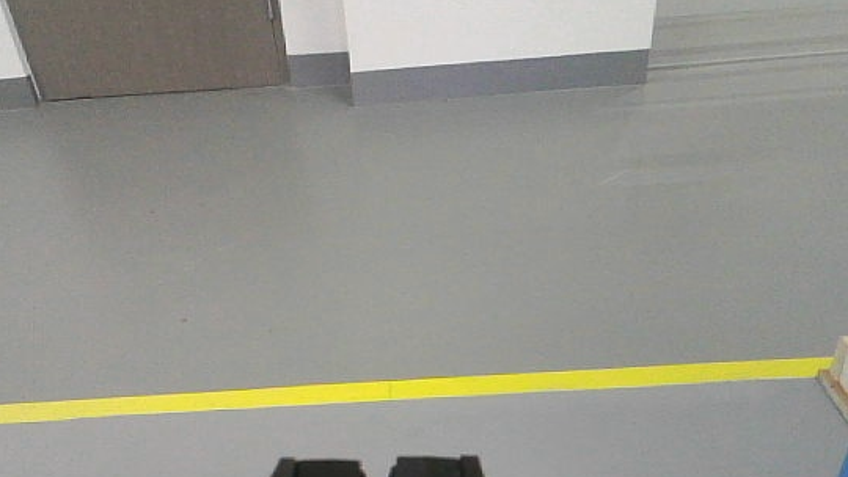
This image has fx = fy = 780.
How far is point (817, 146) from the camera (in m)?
2.093
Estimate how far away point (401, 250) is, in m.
1.870
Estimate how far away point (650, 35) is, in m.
2.480
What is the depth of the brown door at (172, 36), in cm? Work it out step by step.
Actual size: about 95.0 cm
Edge pixels: (18, 36), (283, 36)
Size in the image = 283 - 18 = 265 px
Depth = focal length * actual size / size in the image = 780 * 95.0 / 265 = 279.6 cm
